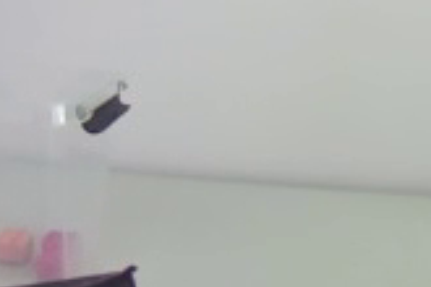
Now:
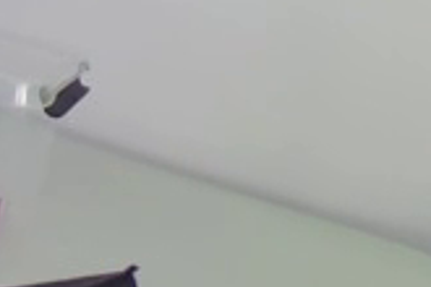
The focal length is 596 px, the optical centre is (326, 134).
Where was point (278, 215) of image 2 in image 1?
[344, 197]
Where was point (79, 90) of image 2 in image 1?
[119, 107]
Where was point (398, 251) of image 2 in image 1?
out of view
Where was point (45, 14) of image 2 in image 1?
[72, 55]
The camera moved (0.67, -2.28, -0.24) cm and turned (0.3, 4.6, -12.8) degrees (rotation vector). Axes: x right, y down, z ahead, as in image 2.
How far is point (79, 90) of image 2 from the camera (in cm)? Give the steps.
Match in image 1: (119, 107)
Lens distortion: too large to triangulate
Depth by eye ≈ 42.3 cm
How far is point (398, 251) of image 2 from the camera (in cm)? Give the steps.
Match in image 1: out of view, so can't triangulate
Depth by eye ≈ 78.2 cm
